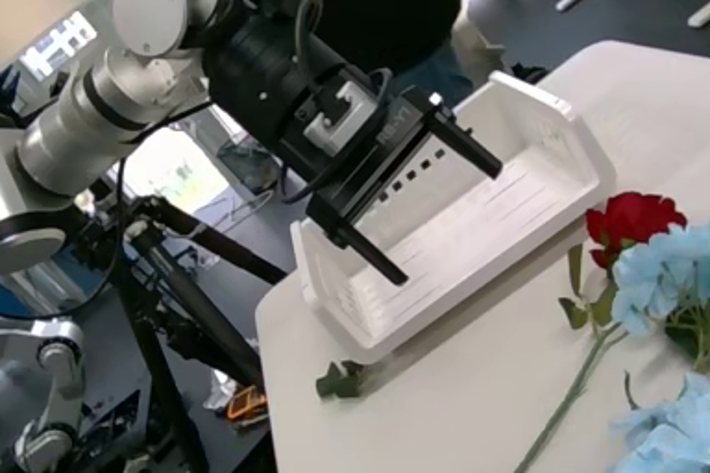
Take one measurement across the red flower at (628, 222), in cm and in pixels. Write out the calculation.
Actual size ~ 7.6 cm
Edge pixels: (596, 241), (669, 199)
Size in pixels = sqrt((669 - 596)**2 + (241 - 199)**2) = 84 px
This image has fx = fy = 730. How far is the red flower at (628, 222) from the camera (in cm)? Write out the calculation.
Depth = focal length * actual size / size in pixels = 730 * 7.6 / 84 = 66.0 cm
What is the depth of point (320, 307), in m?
0.814
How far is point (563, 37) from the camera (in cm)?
340.5
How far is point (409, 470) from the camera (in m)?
0.694
